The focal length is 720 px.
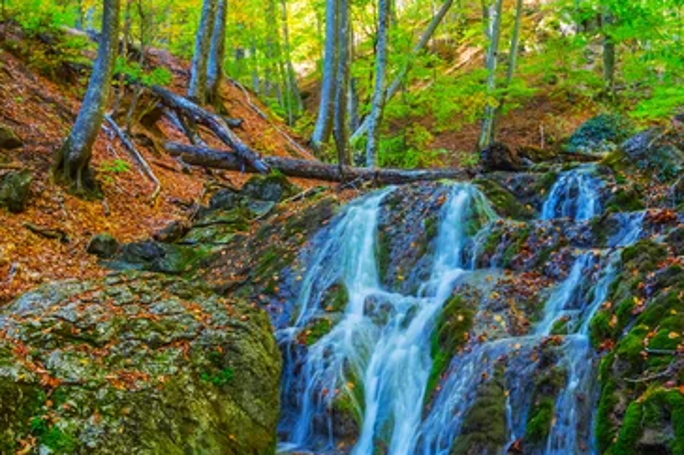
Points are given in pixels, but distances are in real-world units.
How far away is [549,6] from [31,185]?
21.8 metres

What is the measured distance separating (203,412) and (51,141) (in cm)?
925

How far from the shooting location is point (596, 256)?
816 centimetres

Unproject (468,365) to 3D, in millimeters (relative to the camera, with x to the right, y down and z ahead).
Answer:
(1261, 1383, 7339)

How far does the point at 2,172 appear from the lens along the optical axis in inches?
459

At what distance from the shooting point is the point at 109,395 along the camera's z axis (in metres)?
5.60

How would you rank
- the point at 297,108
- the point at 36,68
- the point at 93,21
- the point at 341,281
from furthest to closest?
the point at 93,21 > the point at 297,108 > the point at 36,68 > the point at 341,281

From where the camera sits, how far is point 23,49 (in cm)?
1656

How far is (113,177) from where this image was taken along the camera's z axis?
1343cm

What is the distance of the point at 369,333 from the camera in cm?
863

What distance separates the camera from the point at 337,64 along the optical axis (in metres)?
15.8

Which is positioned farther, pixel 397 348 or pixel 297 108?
pixel 297 108

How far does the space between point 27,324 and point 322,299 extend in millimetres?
4366

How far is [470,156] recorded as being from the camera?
20.6 m

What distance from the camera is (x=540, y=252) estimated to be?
9.00 m

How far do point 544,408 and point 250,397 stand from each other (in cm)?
257

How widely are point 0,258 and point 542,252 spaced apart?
7218 millimetres

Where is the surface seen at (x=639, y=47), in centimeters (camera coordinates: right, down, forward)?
(966, -585, 2413)

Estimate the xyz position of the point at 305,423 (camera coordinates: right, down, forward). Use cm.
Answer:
(-40, 212, 781)

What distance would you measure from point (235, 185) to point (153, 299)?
8396mm

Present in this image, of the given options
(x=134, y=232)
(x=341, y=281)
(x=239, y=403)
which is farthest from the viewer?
(x=134, y=232)

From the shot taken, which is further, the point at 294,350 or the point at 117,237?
the point at 117,237

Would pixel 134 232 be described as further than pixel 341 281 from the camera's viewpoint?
Yes
